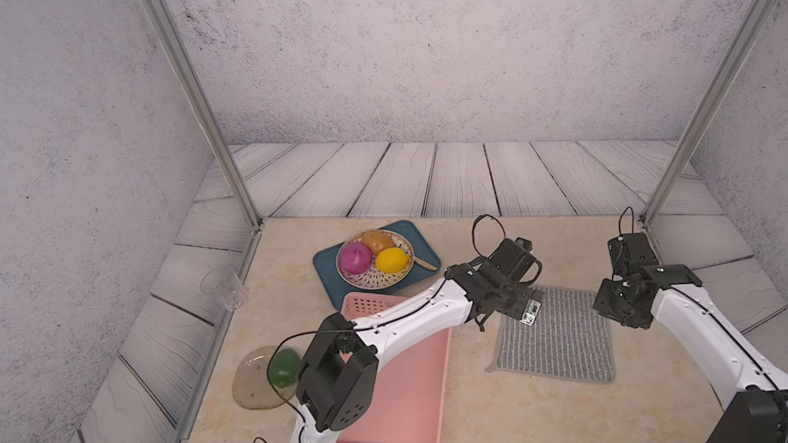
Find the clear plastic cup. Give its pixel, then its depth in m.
(224, 283), 1.048 m
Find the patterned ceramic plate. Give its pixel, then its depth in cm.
(374, 279), 108.3 cm
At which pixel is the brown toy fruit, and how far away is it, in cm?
(378, 241), 111.0 cm
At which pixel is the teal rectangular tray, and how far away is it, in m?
(421, 249), 1.154 m
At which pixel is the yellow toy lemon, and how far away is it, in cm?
(394, 260), 108.0 cm
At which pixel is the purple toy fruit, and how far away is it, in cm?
(354, 257), 105.7 cm
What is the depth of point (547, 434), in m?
0.843
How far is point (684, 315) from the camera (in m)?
0.543
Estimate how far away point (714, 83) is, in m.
0.943
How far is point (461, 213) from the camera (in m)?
1.261
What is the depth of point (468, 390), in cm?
90.6
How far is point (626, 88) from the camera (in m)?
0.973
